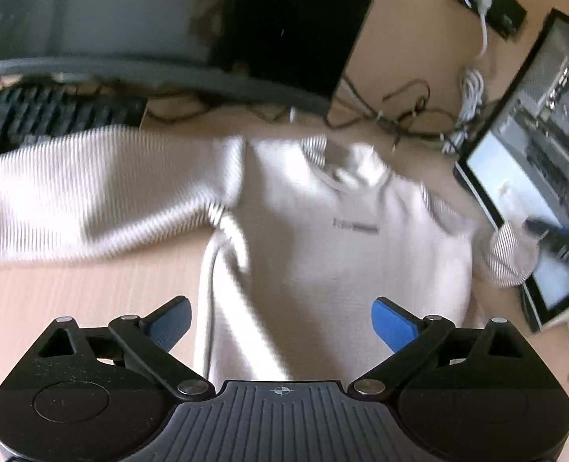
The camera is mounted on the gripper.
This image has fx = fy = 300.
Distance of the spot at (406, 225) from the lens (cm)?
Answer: Around 32 cm.
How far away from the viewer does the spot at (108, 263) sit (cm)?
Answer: 19 cm, roughly.
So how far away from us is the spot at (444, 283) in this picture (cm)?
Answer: Depth: 27 cm.
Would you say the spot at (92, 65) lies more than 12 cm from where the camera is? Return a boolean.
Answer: True
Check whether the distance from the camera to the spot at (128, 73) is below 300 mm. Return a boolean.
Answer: True
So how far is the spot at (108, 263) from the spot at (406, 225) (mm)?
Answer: About 298 mm, straight-line.
